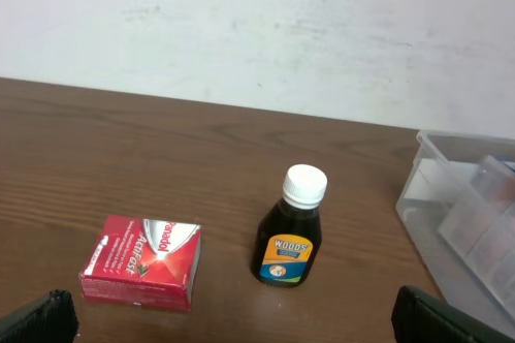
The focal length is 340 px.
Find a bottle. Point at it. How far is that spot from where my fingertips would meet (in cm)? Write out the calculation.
Where the fingertips would meet: at (223, 305), depth ≈ 9.5 cm
Bottle: at (289, 238), depth ≈ 26.2 cm
Forward = object depth − fingertip depth = 26.2 − 9.5 = 16.7 cm
Right of the fingertips ≈ 5.0 cm
Down from the fingertips ≈ 0.6 cm
Distance = √(forward² + right² + down²) = √(16.7² + 5.0² + 0.6²) = 17.4 cm
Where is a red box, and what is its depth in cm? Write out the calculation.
Location: (139, 269)
Opposite edges: (92, 255), (196, 268)
Size in the image = √((196 − 92)² + (268 − 255)²) = 105 px
Actual size ≈ 8.3 cm
Depth = focal length × actual size ÷ size in the image = 340 × 8.3 ÷ 105 = 26.9 cm
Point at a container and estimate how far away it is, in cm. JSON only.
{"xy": [477, 215], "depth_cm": 27.7}
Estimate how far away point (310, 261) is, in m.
0.283
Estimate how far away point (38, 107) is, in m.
0.530
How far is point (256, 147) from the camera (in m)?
0.498
